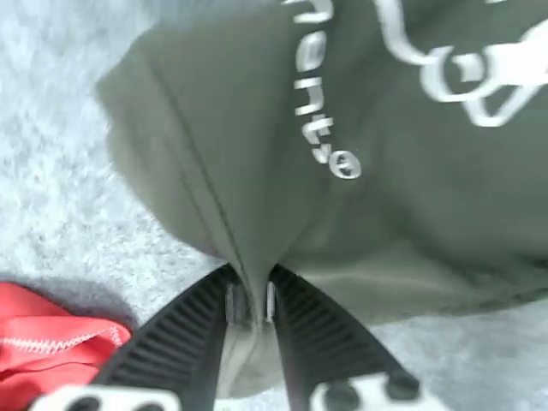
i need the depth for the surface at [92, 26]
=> 15 cm
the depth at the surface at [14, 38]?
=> 15 cm
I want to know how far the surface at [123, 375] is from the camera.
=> 8 cm
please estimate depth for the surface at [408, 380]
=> 8 cm
